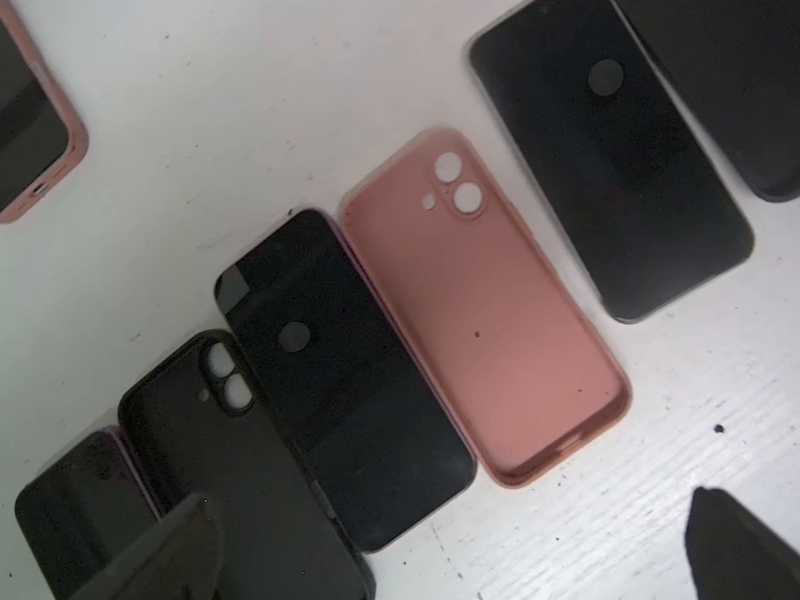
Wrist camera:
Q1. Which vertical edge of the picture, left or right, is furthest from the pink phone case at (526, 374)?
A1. Left.

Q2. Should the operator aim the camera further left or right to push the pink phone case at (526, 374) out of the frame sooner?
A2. Left.

